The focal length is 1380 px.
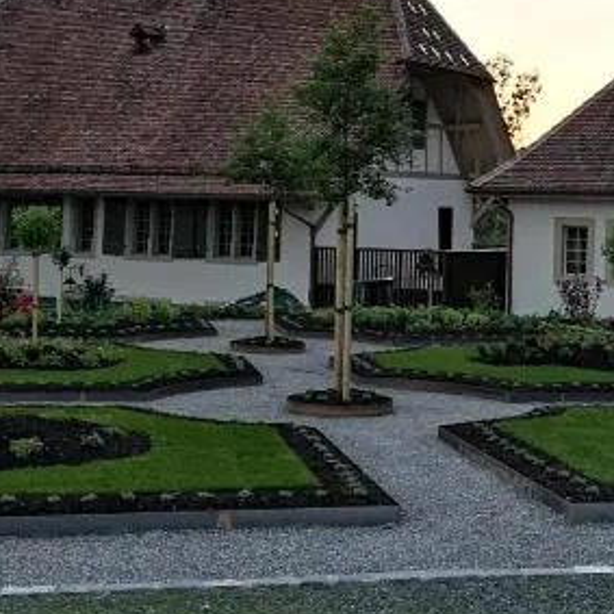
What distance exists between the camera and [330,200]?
16.3m

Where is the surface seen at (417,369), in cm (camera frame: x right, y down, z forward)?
(152, 85, 1890)

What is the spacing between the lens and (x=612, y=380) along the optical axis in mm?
17954

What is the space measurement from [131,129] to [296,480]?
2303cm

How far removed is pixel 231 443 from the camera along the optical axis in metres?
13.2

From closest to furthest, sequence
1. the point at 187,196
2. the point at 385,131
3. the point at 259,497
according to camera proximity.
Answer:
the point at 259,497 → the point at 385,131 → the point at 187,196

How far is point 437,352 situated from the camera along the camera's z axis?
851 inches

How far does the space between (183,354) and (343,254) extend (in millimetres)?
5128

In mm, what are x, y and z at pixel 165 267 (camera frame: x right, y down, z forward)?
(-3257, -917, 32045)

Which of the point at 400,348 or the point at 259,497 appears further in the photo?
the point at 400,348

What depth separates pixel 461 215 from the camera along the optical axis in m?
35.2

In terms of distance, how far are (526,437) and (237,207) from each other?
18.4 meters

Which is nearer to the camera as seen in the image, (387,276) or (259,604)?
(259,604)

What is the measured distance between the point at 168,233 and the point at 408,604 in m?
24.4

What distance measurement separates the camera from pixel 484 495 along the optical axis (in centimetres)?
1171

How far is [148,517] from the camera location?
10.3m

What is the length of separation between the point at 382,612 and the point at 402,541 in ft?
6.26

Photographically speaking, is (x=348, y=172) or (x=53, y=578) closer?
(x=53, y=578)

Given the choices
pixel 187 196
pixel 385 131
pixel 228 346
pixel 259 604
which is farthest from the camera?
pixel 187 196

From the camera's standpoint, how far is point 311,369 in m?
20.1

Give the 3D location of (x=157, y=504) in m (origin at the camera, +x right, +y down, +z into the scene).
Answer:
(-1.10, 1.45, 10.42)

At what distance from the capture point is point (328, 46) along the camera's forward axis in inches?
632

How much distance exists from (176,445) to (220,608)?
4782mm
